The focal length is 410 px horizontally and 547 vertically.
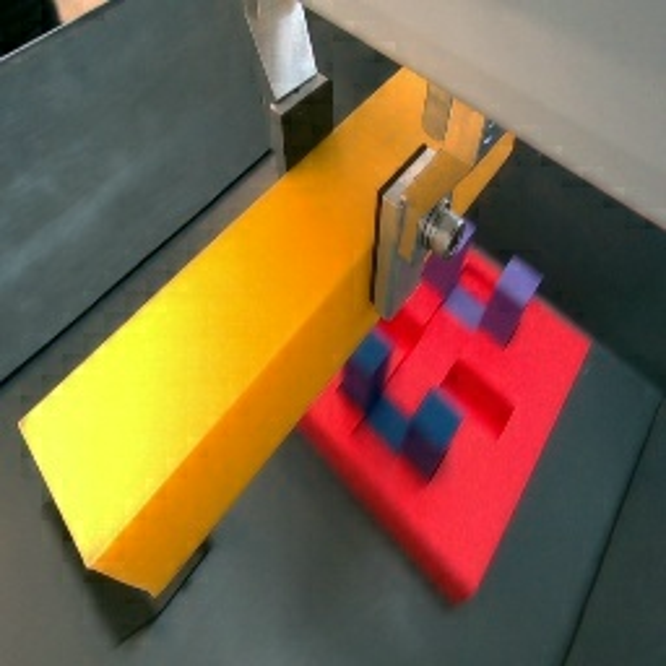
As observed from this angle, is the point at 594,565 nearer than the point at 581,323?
Yes

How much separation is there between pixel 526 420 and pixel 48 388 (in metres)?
0.496

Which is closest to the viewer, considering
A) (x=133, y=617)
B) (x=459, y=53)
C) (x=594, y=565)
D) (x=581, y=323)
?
(x=459, y=53)

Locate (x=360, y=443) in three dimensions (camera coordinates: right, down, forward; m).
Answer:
(0.032, 0.076, 0.373)

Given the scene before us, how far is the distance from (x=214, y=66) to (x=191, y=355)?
525 millimetres

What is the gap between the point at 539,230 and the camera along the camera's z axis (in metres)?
0.441

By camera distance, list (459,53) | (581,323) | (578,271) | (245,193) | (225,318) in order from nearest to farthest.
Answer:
(459,53) → (225,318) → (578,271) → (581,323) → (245,193)

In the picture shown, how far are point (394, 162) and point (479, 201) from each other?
381mm

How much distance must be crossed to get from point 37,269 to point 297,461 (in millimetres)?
336

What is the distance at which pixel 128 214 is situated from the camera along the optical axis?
50.0 cm

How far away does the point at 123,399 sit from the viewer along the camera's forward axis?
0.106 meters

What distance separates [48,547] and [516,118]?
0.461 meters

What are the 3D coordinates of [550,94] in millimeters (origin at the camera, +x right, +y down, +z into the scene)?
(34, -27, 62)

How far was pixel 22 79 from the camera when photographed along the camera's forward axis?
434mm

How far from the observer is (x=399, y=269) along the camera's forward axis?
5.10 inches

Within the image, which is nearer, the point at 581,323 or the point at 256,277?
the point at 256,277

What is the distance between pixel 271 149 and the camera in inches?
23.78

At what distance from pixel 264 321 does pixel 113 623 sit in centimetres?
31.0

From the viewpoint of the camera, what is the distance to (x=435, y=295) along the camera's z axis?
0.425 metres

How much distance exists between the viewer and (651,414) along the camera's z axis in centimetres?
43.2

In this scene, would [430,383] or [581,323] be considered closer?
[430,383]

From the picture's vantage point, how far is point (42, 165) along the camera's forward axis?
450 millimetres

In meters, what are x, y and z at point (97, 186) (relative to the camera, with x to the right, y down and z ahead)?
(-0.271, -0.131, 0.479)
